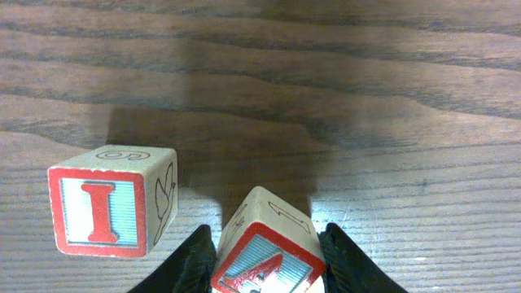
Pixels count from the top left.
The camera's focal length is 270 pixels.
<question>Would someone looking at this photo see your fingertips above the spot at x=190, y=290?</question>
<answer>Yes.</answer>
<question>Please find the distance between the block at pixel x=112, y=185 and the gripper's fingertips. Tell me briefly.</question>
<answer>The distance separating the block at pixel x=112, y=185 from the fingertips is 52 mm.</answer>
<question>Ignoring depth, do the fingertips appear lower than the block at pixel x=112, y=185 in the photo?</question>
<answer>Yes.</answer>
